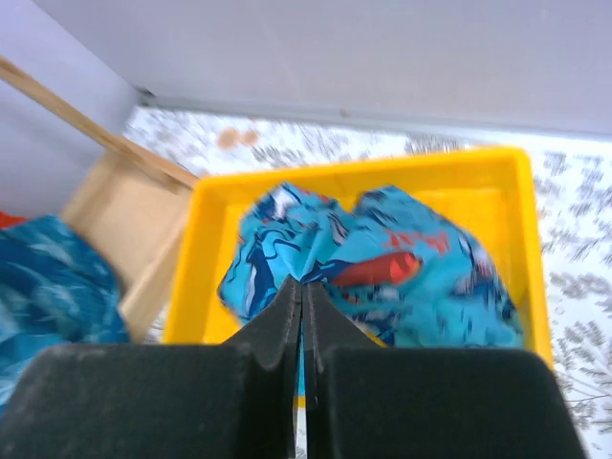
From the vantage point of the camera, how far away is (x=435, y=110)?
457 mm

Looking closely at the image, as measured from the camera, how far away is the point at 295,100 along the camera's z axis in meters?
0.549

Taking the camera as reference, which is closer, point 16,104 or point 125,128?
point 16,104

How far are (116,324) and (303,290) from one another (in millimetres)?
414

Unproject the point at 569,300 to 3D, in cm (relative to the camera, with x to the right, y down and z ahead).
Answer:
(24.2, 6.2, 34.1)

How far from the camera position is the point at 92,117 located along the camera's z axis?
0.670 meters

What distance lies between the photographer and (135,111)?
0.690 m

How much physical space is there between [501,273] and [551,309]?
0.171 feet

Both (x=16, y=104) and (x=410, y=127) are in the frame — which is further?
(x=16, y=104)

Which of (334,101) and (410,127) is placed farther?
(334,101)

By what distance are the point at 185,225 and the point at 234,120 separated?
8.10 inches

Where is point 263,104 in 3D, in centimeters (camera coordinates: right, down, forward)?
(-6.6, -19.8, 57.6)

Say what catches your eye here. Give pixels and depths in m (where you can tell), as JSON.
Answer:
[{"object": "shorts", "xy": [382, 277]}, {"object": "tray", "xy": [206, 249], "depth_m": 0.476}]

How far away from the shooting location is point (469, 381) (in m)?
0.032

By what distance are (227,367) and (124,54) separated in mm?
716

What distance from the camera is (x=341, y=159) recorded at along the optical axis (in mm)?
486

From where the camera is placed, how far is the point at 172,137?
62.4 centimetres

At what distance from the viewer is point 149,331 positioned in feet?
1.620
